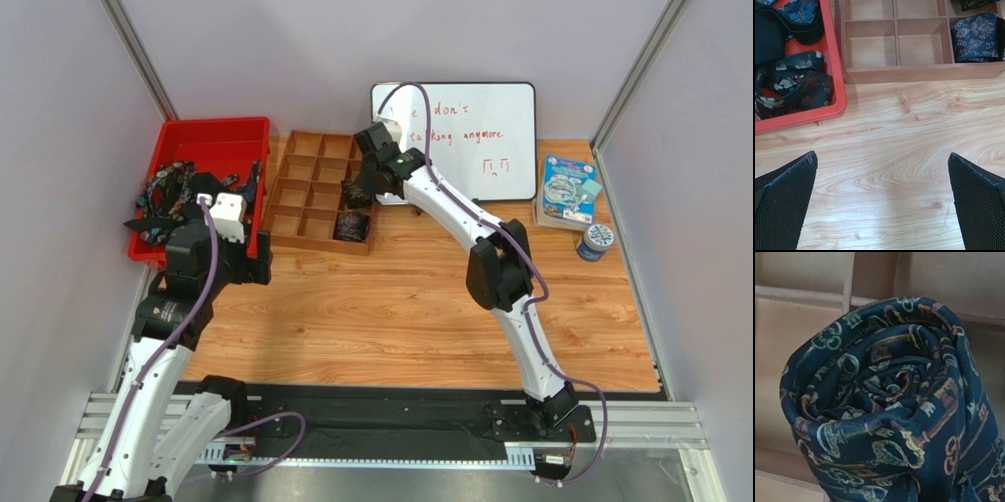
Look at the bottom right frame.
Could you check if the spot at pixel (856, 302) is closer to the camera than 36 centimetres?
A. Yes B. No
A
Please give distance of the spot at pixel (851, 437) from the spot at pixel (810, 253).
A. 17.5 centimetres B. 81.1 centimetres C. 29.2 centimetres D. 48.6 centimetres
A
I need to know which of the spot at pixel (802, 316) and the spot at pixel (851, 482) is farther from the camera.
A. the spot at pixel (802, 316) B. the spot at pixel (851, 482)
A
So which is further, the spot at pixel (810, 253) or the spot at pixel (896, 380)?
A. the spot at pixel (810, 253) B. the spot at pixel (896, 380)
A
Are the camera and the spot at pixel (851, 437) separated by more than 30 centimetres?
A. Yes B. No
B
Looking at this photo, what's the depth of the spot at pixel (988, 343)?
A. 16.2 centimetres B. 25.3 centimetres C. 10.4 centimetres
B
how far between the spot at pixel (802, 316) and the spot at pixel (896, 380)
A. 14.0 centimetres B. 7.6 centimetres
A
